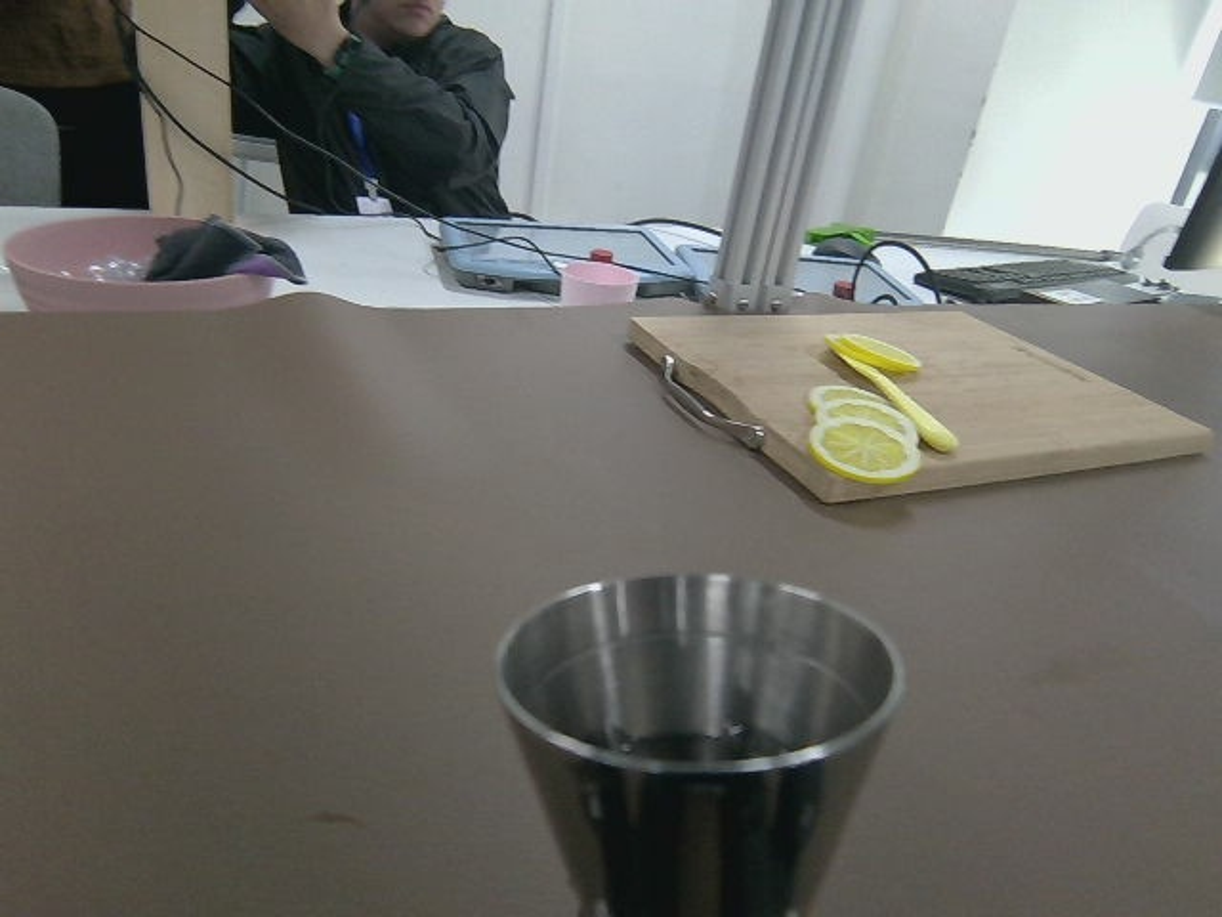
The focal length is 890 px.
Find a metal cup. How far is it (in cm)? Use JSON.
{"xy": [697, 717], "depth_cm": 12.5}
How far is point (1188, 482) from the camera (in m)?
0.554
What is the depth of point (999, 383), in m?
0.617
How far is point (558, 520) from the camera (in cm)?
41.2
